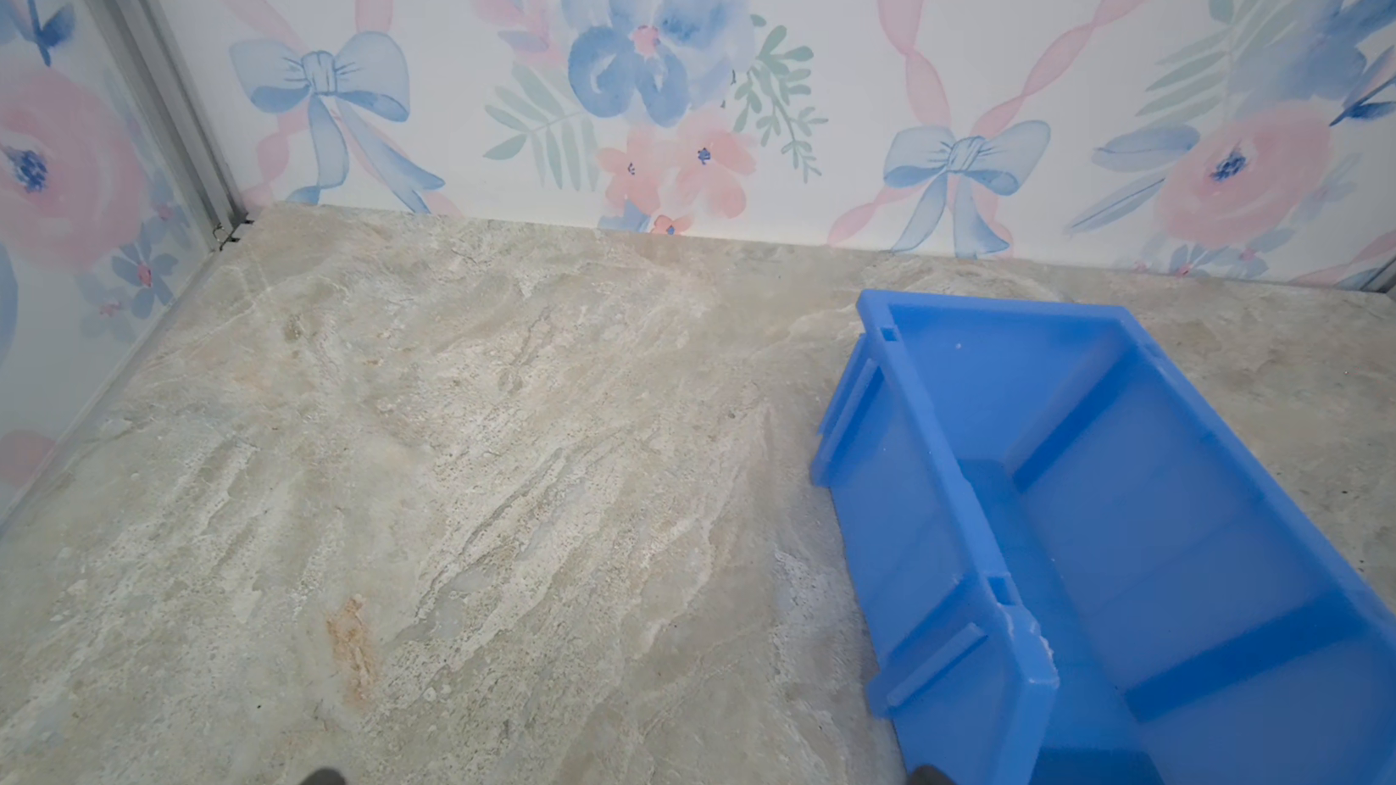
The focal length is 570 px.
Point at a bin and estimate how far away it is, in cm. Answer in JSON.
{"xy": [1144, 664], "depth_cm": 28.2}
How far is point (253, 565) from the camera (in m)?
0.306
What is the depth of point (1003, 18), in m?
0.442
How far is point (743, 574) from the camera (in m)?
0.321
